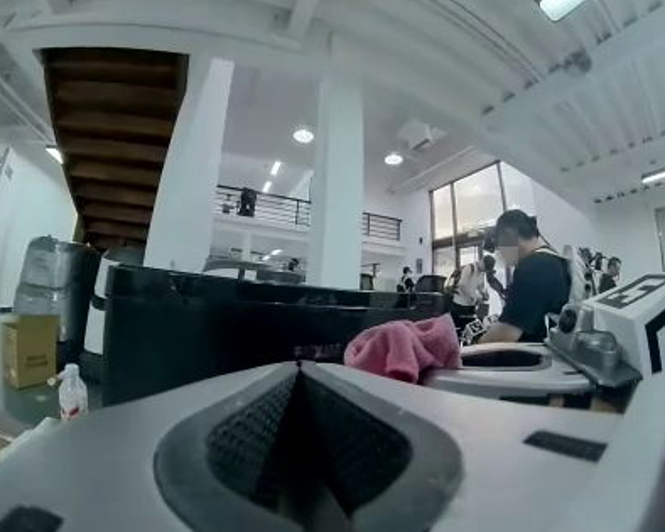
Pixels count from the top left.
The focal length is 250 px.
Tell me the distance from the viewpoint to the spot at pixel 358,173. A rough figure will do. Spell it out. One hundred thirty-eight centimetres.
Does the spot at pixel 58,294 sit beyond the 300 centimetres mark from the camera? Nope.
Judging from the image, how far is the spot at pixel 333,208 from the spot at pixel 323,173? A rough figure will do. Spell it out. Twenty-four centimetres.
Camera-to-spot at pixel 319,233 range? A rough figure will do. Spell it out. One hundred thirty-four centimetres.
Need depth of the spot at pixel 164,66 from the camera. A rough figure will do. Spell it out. One hundred thirty-one centimetres.
